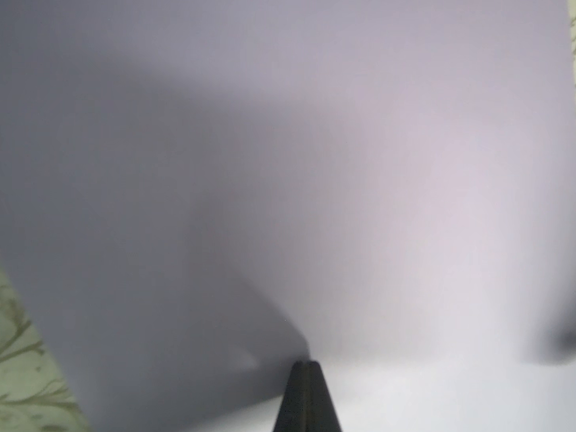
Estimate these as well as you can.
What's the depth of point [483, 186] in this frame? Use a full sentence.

The estimated depth of point [483, 186] from the camera is 9.8 cm.

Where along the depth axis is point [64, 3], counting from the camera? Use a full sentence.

The estimated depth of point [64, 3] from the camera is 7.1 cm.

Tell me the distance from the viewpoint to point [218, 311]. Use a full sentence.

Seen from the camera, point [218, 311] lies at a depth of 8.8 cm.

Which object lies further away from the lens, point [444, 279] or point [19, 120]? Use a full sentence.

Comparing point [444, 279] with point [19, 120], the object at greater depth is point [444, 279].

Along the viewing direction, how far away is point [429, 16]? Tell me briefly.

The camera's distance to point [429, 16] comes out to 8.7 cm.

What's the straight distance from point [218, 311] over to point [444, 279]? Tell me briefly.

distance from point [218, 311] to point [444, 279] is roughly 8.4 cm

